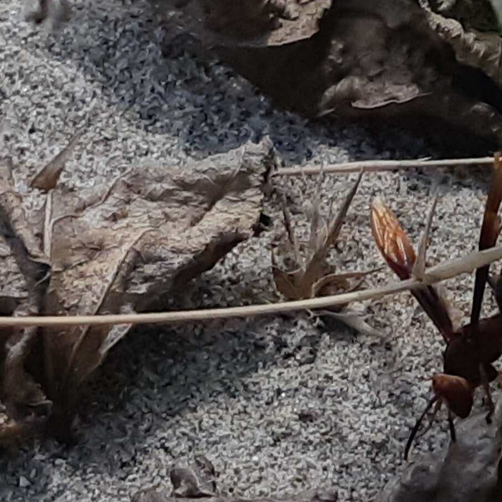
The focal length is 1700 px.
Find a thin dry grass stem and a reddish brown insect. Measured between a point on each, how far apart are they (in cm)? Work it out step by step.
Thin dry grass stem: at (448, 165), depth ≈ 16.2 cm
Reddish brown insect: at (477, 331), depth ≈ 14.5 cm
Offset across the image ≈ 1.6 cm
Depth offset = 16.2 - 14.5 = 1.7 cm
Straight-line distance = √(offset across the image² + depth offset²) = √(1.6² + 1.7²) = 2.3 cm
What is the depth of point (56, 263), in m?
0.15
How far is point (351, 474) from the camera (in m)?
0.15
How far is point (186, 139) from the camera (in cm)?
17.0
